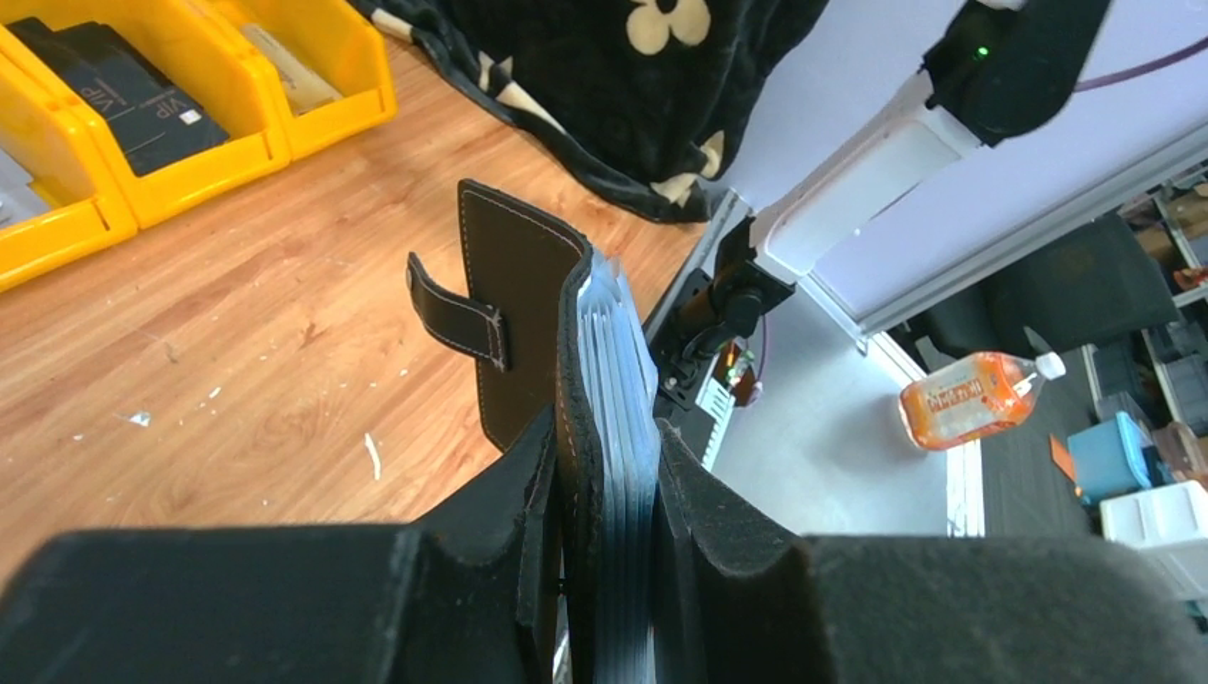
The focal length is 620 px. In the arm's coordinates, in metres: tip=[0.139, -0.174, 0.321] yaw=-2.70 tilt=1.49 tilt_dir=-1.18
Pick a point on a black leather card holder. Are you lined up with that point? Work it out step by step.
Black leather card holder: pixel (513, 287)
Spot straight below the gripper: (329, 621)
Offset right in the image ~ -0.020 m, after correcting for the viewing angle (in raw pixels, the point is right of the landing spot)
Offset up in the image ~ 0.054 m
Image right, in the arm's axes = (cos(yaw), sin(yaw)) = (cos(-2.70), sin(-2.70)) = (-0.904, -0.427)
Image up, in the arm's axes = (-sin(yaw), cos(yaw)) = (0.427, -0.904)
Move = offset right * image right + offset up * image up = -0.020 * (-0.904, -0.427) + 0.054 * (0.427, -0.904) = (0.041, -0.040) m
Target = tip + move = (0.139, -0.174) + (0.041, -0.040) = (0.180, -0.214) m
Distance to move = sqrt(0.041**2 + (-0.040)**2) = 0.057 m
Lined up (within 0.02 m)? 0.057 >= 0.02, so no
